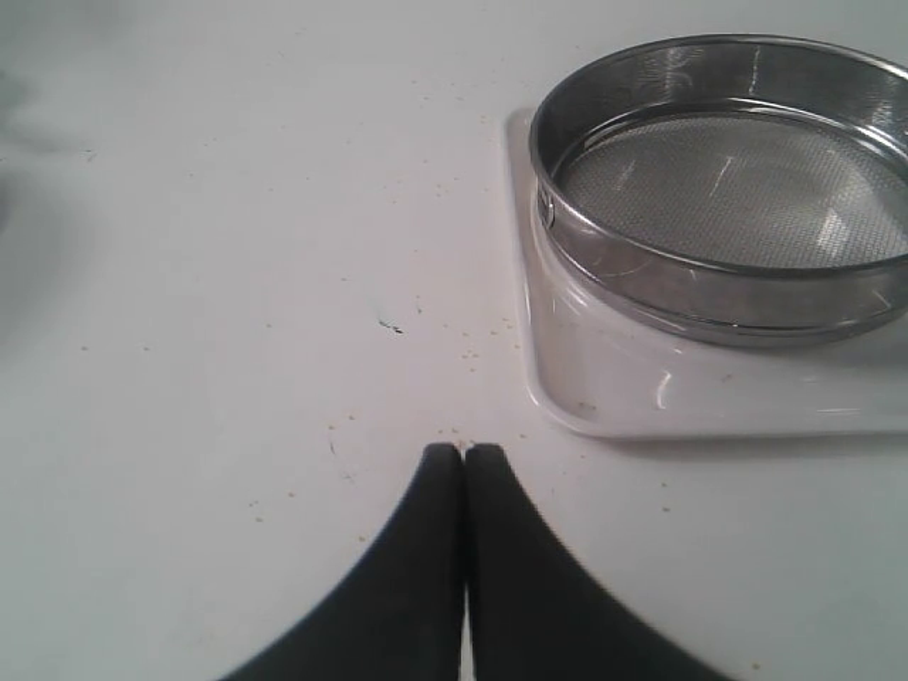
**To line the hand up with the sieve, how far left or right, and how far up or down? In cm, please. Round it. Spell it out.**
Fifteen centimetres right, then one centimetre up.

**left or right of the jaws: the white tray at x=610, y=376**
Right.

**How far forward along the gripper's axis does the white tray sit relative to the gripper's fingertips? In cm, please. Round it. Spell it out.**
Seventeen centimetres.

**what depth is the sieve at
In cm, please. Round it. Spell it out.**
Thirty-nine centimetres.

